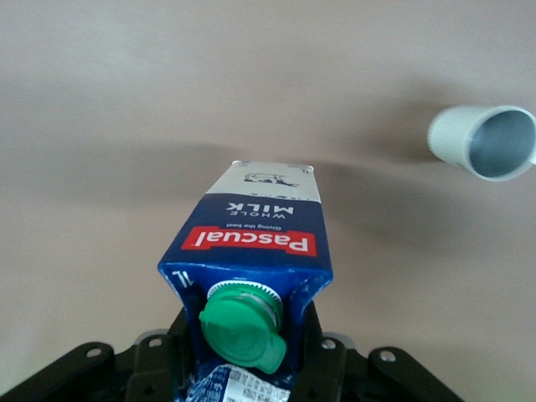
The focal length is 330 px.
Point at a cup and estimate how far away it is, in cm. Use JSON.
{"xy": [490, 141], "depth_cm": 42.7}
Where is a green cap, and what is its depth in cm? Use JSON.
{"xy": [240, 317], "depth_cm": 12.2}
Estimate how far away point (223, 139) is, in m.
0.453
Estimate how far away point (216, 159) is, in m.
0.462
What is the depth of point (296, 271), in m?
0.123
